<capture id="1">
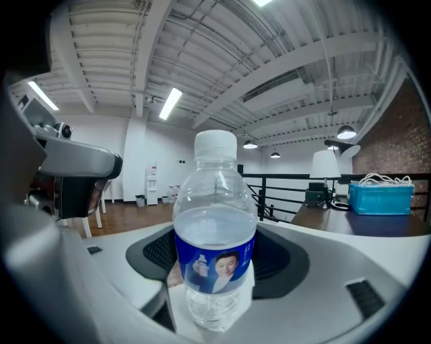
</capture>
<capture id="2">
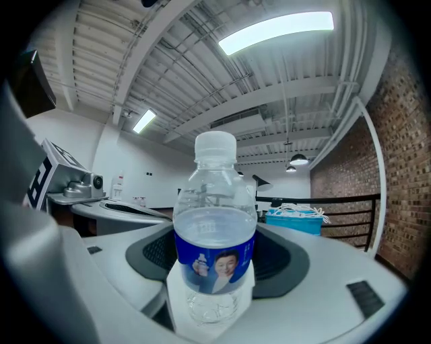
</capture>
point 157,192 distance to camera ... 3.3 meters
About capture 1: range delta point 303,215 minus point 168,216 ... -1.7 meters
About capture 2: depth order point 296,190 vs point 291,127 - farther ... point 296,190
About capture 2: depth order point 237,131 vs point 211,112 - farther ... point 237,131
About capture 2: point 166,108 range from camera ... 2.1 meters
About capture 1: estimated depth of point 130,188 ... 2.3 meters
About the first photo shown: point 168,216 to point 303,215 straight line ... 2.4 meters
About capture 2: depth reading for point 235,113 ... 2.2 meters
